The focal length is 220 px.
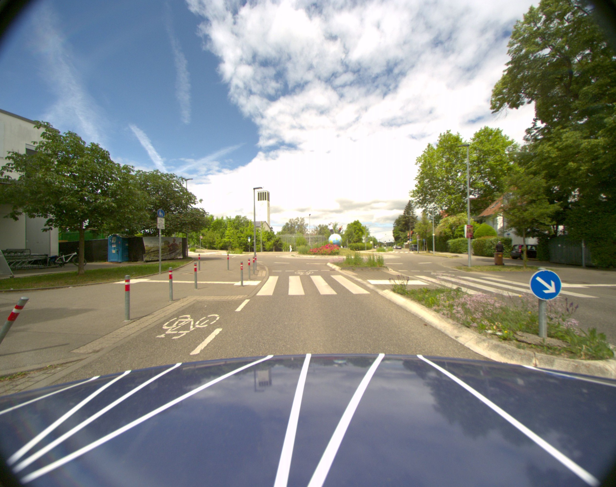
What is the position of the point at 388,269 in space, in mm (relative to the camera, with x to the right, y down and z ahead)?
(5127, 1501, 13940)

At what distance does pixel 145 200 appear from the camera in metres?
12.5

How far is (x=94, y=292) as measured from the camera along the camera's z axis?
24.9 ft

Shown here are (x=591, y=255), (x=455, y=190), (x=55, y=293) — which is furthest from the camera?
(x=455, y=190)

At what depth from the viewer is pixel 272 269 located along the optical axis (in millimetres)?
14369

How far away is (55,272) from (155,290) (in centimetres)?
1019

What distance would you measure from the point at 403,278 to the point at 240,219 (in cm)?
5560

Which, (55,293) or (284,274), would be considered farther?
(284,274)

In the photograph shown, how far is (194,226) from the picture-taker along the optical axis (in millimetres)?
18056

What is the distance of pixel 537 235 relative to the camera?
1658 centimetres

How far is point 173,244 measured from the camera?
737 inches

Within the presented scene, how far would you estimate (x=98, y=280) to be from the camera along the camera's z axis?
9616mm

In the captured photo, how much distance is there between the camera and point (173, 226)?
16.8m

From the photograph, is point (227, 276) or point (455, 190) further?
point (455, 190)

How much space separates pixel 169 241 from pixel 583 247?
2949cm

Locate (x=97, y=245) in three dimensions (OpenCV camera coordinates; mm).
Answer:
(-17317, -62, 17706)

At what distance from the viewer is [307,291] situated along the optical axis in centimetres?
773

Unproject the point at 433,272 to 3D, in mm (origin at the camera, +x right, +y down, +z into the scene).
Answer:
(7256, 1561, 12666)

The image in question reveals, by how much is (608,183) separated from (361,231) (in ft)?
184

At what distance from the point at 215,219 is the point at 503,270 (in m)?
55.4

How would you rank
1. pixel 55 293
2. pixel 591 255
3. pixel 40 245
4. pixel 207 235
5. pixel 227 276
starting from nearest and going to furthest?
pixel 55 293 → pixel 227 276 → pixel 591 255 → pixel 40 245 → pixel 207 235

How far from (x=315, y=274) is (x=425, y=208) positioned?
49.7 metres

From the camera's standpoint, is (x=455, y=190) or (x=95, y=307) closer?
(x=95, y=307)
